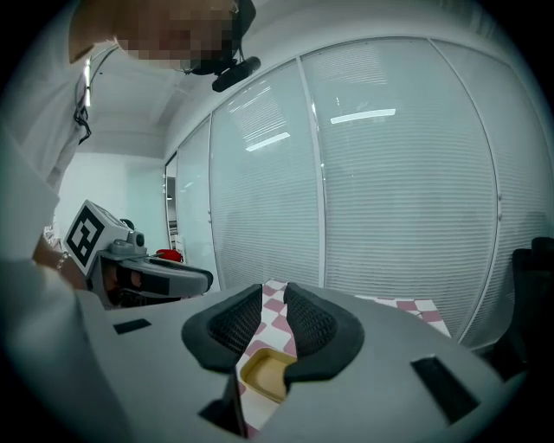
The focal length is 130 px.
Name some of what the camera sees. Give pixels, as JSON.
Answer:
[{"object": "container", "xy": [265, 374]}]

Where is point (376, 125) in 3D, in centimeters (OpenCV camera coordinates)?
(51.2, -46.2, 47.5)

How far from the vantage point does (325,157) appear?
2.113ft

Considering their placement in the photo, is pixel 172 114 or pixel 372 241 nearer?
pixel 372 241

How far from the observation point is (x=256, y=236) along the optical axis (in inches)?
36.98

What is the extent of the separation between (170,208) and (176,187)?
0.897 m

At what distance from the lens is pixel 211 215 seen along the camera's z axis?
1233 millimetres

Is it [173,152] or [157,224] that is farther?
[157,224]

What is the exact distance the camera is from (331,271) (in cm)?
67.4

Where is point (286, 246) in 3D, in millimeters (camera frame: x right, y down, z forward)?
(69, 182, 818)

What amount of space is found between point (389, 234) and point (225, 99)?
1.764m

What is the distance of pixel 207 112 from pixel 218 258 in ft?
5.631

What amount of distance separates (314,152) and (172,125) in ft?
10.153

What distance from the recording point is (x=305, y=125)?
0.676 m

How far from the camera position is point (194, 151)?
1409mm

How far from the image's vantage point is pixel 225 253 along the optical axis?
1166 mm

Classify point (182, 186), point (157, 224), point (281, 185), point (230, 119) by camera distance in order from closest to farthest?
point (281, 185), point (230, 119), point (182, 186), point (157, 224)

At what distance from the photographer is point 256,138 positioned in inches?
34.32
